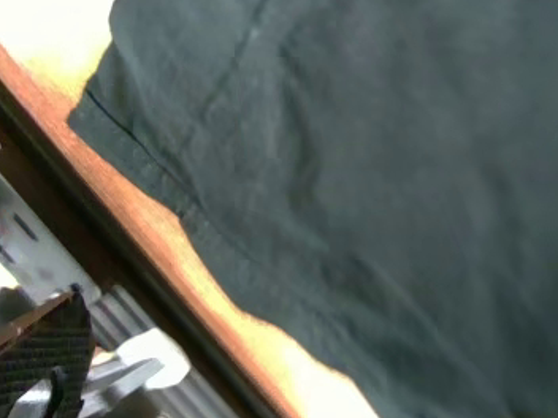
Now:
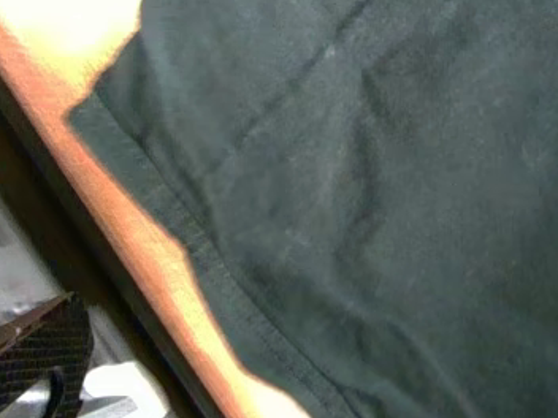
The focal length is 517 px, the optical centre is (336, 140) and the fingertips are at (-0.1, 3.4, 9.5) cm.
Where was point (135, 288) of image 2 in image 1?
[151, 267]
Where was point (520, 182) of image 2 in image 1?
[414, 116]
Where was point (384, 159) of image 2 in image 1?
[310, 112]
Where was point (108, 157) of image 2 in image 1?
[106, 149]
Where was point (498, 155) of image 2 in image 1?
[391, 95]
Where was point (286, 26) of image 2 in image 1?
[219, 19]
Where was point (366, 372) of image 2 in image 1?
[333, 294]
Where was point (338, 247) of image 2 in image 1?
[291, 191]
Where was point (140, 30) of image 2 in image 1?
[113, 40]
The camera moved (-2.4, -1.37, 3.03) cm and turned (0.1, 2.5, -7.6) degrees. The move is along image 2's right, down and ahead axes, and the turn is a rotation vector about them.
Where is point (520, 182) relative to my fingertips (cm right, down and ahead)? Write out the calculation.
Match in image 1: (414, 116)
Lens distortion: small
Without the rotation = (414, 116) rotated by (-0.1, -2.5, 7.6) degrees = (394, 126)
Shift in x = 394 − 520 = -126 px
Pixels from centre = 394 − 336 = 58 px
Depth = (focal length × move right − pixels from centre × move ahead) ÷ shift = (517 × (-2.4) − 58 × 3.03) ÷ (-126) = (-1240.8 − 175.74) ÷ (-126) = -1416.54 ÷ (-126) = 11.2 cm
Right of the camera = (x − centre x) × depth ÷ focal length = (520 − 336) × 11.2 ÷ 517 = 4.0 cm
Down from the camera = (y − centre y) × depth ÷ focal length = (182 − 140) × 11.2 ÷ 517 = 0.9 cm
From the fingertips = (right, down, depth) − fingertips = (4.0, 0.9, 11.2) − (-0.1, 3.4, 9.5) = (4.1, -2.5, 1.7) cm
Would the fingertips close on that exact spot? no
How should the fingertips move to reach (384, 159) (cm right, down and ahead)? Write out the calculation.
Match in image 1: (310, 112)
Lens distortion: small
Without the rotation = (310, 112) rotated by (-0.1, -2.5, 7.6) degrees = (291, 108)
Shift in x = 291 − 384 = -93 px
Pixels from centre = 291 − 336 = -45 px
Depth = (focal length × move right − pixels from centre × move ahead) ÷ shift = (517 × (-2.4) − (-45) × 3.03) ÷ (-93) = (-1240.8 − (-136.35)) ÷ (-93) = -1104.45 ÷ (-93) = 11.9 cm
Right of the camera = (x − centre x) × depth ÷ focal length = (384 − 336) × 11.9 ÷ 517 = 1.1 cm
Down from the camera = (y − centre y) × depth ÷ focal length = (159 − 140) × 11.9 ÷ 517 = 0.4 cm
From the fingertips = (right, down, depth) − fingertips = (1.1, 0.4, 11.9) − (-0.1, 3.4, 9.5) = (1.2, -3.0, 2.4) cm
Would the fingertips close on that exact spot? no
